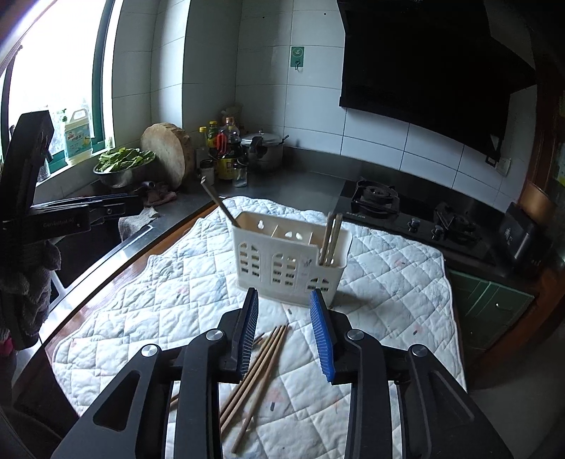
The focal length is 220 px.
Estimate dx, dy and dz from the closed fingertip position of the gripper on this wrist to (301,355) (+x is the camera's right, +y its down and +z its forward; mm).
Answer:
(31, 143, 179)

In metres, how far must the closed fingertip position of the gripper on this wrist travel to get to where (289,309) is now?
0.269

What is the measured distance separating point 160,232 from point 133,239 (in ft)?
0.308

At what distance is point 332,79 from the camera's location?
2.768ft

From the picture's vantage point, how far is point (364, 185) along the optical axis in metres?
0.912

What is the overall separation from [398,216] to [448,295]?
1.484ft

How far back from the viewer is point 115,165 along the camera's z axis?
573 mm

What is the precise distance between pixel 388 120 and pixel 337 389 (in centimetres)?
109.6

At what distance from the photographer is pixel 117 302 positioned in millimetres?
345

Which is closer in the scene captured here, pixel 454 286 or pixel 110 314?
pixel 110 314

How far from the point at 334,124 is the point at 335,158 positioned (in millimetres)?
186

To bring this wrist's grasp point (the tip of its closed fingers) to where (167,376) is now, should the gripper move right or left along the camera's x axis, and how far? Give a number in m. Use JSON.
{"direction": "left", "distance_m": 0.042}

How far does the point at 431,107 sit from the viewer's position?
0.668 metres

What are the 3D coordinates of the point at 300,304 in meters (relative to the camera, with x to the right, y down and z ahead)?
(0.036, 0.118, 0.389)

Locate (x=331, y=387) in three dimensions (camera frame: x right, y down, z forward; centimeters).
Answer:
(7.4, 21.7, 26.1)

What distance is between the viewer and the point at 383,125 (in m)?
0.879

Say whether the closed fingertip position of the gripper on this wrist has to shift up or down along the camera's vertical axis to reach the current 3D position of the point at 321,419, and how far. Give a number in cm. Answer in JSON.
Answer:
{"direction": "down", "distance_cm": 20.9}

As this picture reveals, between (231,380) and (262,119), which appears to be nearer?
(231,380)

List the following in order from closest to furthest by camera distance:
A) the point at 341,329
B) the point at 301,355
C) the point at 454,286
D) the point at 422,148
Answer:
the point at 341,329 < the point at 301,355 < the point at 454,286 < the point at 422,148

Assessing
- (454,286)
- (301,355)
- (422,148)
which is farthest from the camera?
(422,148)

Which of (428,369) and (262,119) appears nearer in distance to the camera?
(428,369)

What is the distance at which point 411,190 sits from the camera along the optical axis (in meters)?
0.965

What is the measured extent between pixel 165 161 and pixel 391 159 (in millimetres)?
1057

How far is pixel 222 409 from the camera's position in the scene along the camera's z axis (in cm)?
21.9

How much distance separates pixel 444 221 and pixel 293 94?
0.963 meters

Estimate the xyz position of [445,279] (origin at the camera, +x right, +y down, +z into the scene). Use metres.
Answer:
(0.435, 0.103, 0.452)

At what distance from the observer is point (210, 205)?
2.549 feet
